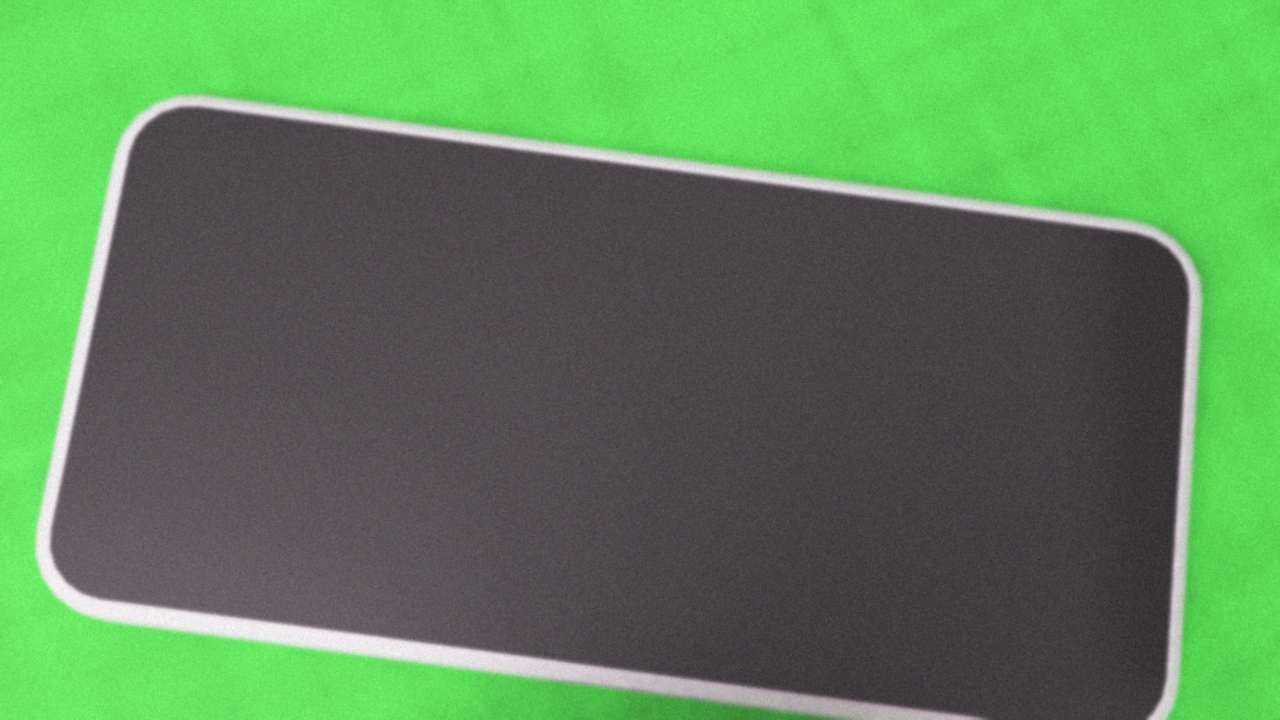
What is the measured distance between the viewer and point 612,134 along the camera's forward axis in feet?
0.945

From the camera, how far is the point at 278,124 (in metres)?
0.278

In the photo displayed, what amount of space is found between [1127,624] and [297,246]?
0.414 feet

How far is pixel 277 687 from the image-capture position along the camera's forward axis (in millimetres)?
267

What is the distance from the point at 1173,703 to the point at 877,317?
66mm

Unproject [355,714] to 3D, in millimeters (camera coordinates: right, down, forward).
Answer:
(-39, 49, 266)

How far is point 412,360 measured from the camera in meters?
0.270

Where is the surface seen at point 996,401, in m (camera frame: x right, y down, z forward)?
(0.050, 0.006, 0.272)

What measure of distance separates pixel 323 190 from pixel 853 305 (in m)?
0.077

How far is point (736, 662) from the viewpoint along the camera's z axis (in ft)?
0.858

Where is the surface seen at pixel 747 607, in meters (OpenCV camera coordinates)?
(0.015, 0.034, 0.263)

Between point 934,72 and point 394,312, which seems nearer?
point 394,312

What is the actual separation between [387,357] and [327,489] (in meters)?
0.020

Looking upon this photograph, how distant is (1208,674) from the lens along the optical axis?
0.272 metres

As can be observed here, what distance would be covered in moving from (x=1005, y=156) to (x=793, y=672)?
0.085 meters

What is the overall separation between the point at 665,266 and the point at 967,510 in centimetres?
5.4

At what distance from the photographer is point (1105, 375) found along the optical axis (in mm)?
273

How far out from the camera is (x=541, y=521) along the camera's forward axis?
0.870 ft

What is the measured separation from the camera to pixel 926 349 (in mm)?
273
